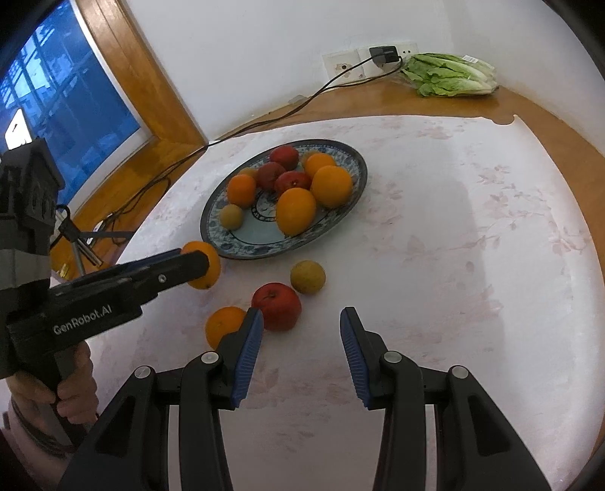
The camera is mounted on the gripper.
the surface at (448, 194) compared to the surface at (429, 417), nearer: The surface at (429, 417)
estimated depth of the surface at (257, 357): 14.6 cm
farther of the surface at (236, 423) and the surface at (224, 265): The surface at (224, 265)
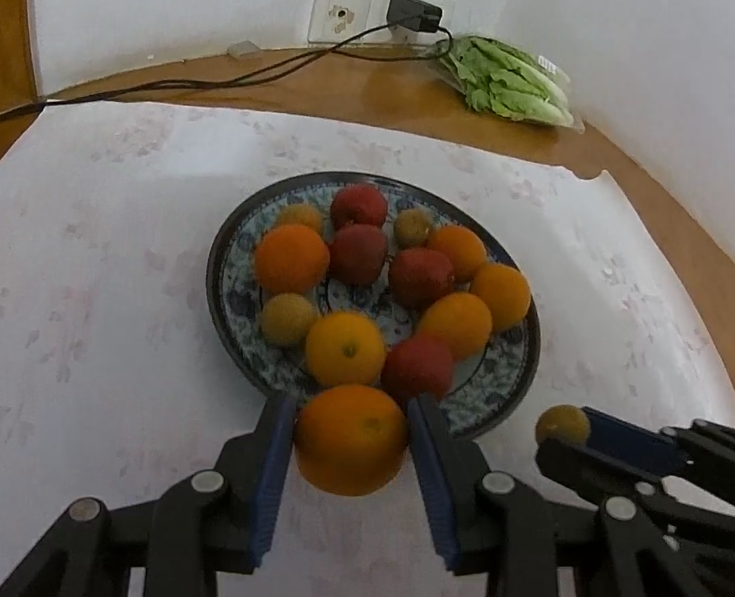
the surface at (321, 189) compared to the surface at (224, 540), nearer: The surface at (224, 540)
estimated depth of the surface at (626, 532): 5.9 cm
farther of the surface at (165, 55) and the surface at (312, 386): The surface at (165, 55)
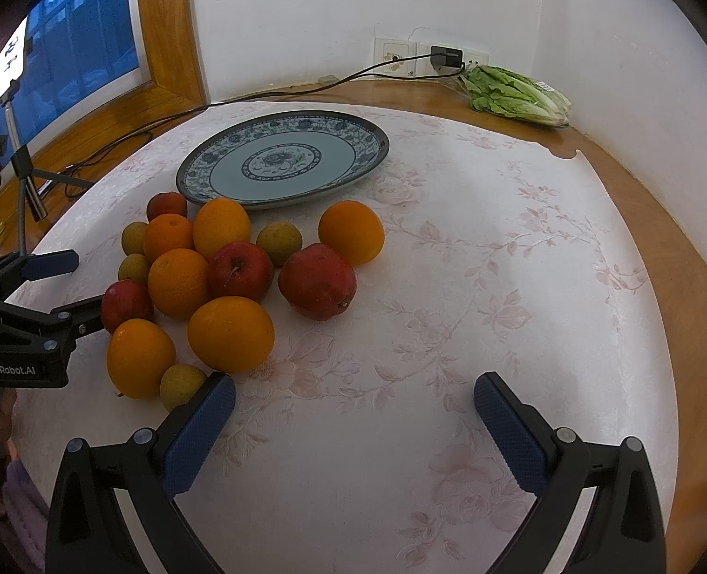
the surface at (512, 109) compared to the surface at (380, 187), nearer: The surface at (380, 187)
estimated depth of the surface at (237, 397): 10.9 cm
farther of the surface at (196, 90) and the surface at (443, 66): The surface at (443, 66)
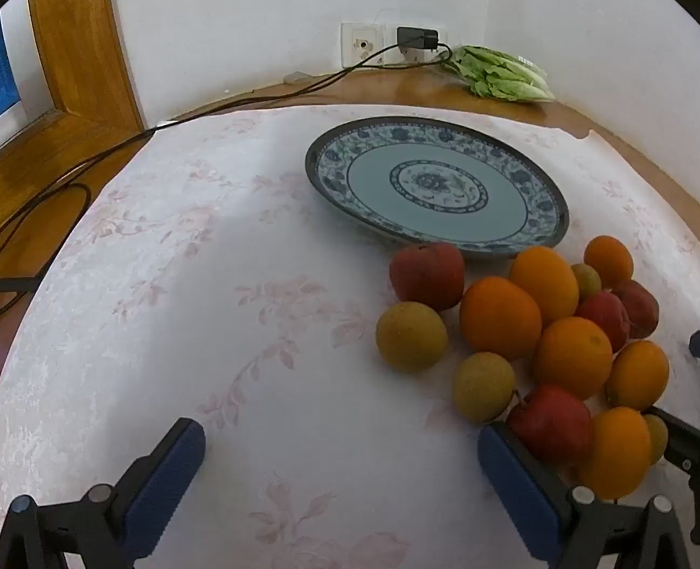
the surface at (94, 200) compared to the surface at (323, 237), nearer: The surface at (323, 237)
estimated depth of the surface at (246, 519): 8.5 cm
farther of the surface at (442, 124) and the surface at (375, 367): The surface at (442, 124)
